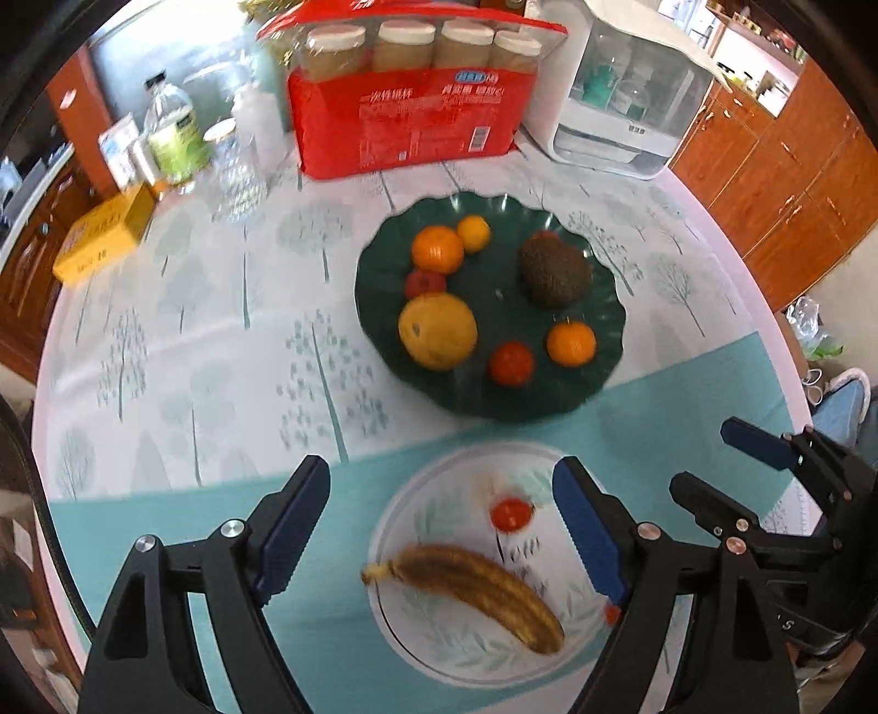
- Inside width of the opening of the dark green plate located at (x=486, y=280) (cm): 22.3
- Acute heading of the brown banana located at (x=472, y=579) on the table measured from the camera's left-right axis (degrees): 26
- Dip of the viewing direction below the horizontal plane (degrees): 65
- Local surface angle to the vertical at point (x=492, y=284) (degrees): 89
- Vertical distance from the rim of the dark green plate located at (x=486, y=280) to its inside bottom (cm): 1.9
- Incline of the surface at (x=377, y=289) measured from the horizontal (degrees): 20
